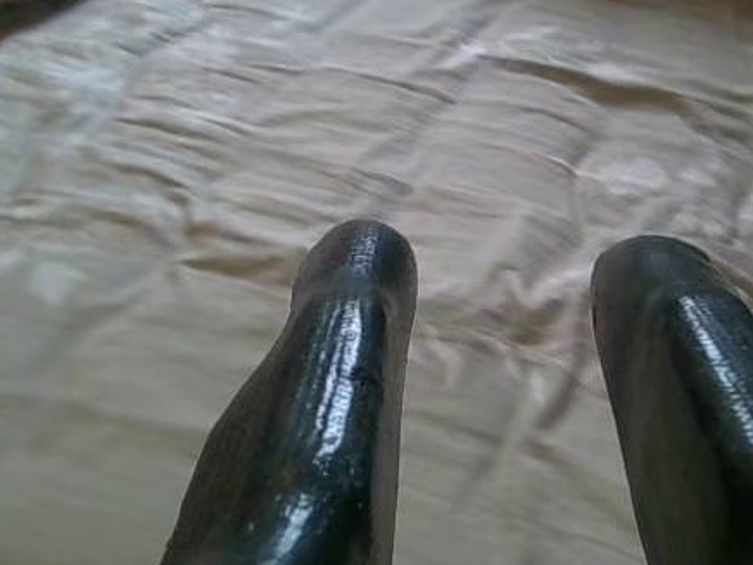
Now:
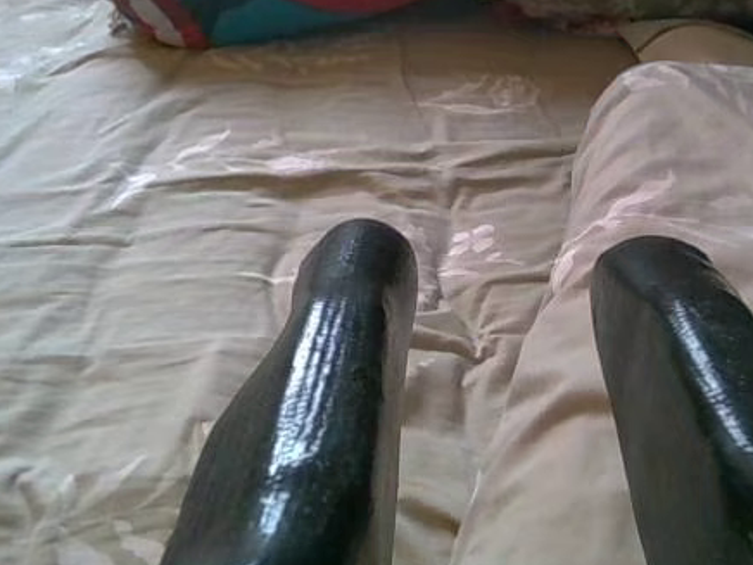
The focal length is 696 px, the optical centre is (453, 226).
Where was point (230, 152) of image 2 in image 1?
[555, 46]
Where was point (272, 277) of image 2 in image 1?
[576, 168]
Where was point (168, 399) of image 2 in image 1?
[477, 242]
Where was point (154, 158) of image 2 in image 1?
[486, 34]
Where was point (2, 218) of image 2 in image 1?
[355, 51]
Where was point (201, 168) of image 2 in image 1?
[527, 53]
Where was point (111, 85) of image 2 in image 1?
out of view
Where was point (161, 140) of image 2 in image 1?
[494, 20]
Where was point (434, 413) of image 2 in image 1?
hidden
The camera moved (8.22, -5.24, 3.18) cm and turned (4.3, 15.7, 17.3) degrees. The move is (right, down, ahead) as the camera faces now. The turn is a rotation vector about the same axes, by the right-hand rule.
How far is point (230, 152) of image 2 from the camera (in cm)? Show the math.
In image 1: (555, 46)
Lens distortion: small
Corrected for the turn = (555, 46) rotated by (-4.3, -15.7, -17.3) degrees = (316, 106)
Parallax in x = 316 - 230 = 86 px
Pixels from centre = 316 - 453 = -137 px
Depth = (focal length * move right - pixels from centre * move ahead) / parallax = (696 * 8.22 - (-137) * 3.18) / 86 = (5721.12 - (-435.66)) / 86 = 6156.78 / 86 = 71.6 cm
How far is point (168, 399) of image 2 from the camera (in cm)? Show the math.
In image 1: (477, 242)
Lens distortion: small
Corrected for the turn = (477, 242) rotated by (-4.3, -15.7, -17.3) degrees = (298, 316)
Parallax in x = 298 - 168 = 130 px
Pixels from centre = 298 - 453 = -155 px
Depth = (focal length * move right - pixels from centre * move ahead) / parallax = (696 * 8.22 - (-155) * 3.18) / 130 = (5721.12 - (-492.9)) / 130 = 6214.02 / 130 = 47.8 cm
